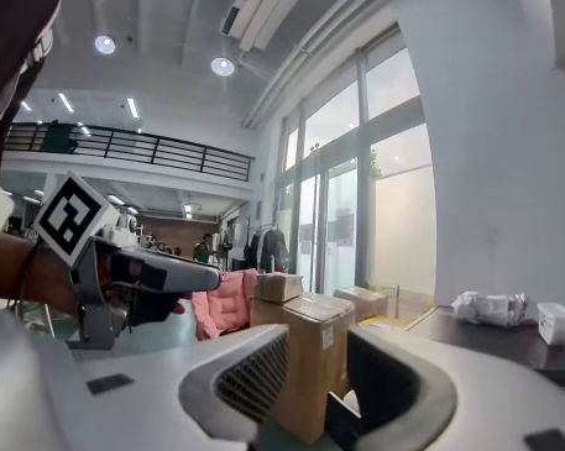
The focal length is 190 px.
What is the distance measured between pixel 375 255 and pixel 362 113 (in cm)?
192.4

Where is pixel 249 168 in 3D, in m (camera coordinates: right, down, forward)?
(-0.919, -1.523, 4.971)

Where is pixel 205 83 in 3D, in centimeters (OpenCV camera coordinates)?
(-206.1, -354.8, 404.0)

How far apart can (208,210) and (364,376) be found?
5.84 meters

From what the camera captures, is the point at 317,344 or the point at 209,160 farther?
the point at 209,160

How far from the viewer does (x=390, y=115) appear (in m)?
1.79

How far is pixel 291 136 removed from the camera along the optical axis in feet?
13.62

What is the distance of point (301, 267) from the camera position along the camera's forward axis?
10.079 feet

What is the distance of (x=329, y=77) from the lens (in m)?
3.04

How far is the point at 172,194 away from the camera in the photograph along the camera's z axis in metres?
4.89

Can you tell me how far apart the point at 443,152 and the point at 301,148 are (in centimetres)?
284.3

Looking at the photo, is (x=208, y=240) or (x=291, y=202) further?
(x=208, y=240)

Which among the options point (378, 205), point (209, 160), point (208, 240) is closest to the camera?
point (378, 205)

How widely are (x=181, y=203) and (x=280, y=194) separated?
2961 mm

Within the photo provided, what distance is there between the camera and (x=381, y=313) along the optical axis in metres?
1.40

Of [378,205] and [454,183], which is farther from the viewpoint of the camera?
[378,205]

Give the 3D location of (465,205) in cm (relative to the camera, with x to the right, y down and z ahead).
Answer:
(120.5, -14.7, 87.8)

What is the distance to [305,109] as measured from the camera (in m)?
3.67

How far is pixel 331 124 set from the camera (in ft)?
9.27

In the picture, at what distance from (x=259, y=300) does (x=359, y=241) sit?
4.899ft

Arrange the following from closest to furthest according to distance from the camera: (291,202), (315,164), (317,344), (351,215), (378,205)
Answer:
(317,344) → (378,205) → (351,215) → (315,164) → (291,202)

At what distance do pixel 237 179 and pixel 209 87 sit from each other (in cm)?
254.6

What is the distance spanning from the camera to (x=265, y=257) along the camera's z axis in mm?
3024
